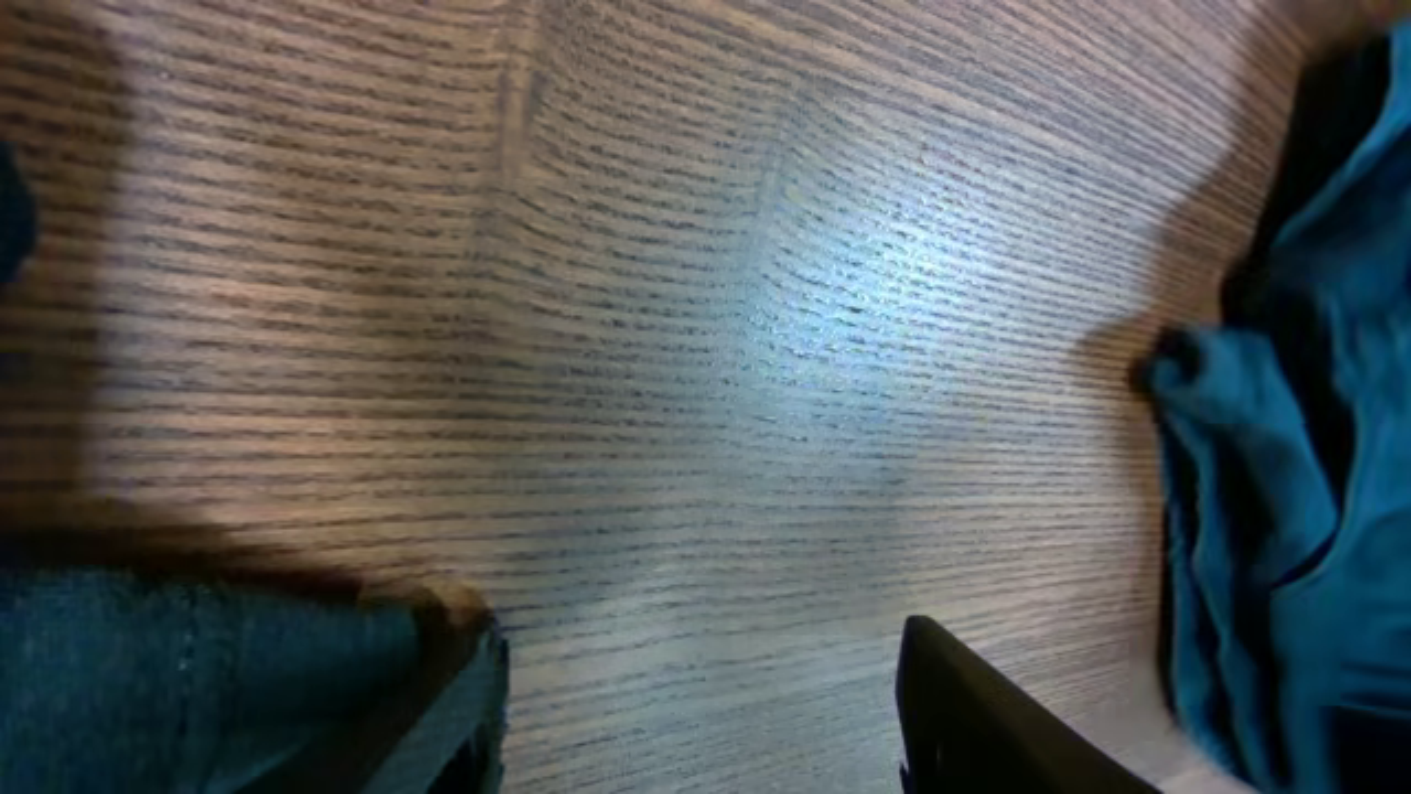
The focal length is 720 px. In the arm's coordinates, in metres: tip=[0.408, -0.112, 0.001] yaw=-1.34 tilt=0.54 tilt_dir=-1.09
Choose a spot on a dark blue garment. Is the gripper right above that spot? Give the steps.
Dark blue garment: at (1282, 387)
Going straight down, the gripper lands at: (643, 586)
Error right in the image ≈ 0.167 m
Error up in the image ≈ 0.011 m
Image right, in the arm's axes = (cos(yaw), sin(yaw)) = (cos(-1.34), sin(-1.34)) = (0.229, -0.973)
Image up, in the arm's axes = (-sin(yaw), cos(yaw)) = (0.973, 0.229)
Move = error right × image right + error up × image up = 0.167 × (0.229, -0.973) + 0.011 × (0.973, 0.229) = (0.049, -0.160) m
Goal = tip + move = (0.408, -0.112) + (0.049, -0.160) = (0.457, -0.272) m
Distance to move = √(0.049² + (-0.160)²) = 0.167 m
Lined up (within 0.02 m)? 0.167 ≥ 0.02, so no
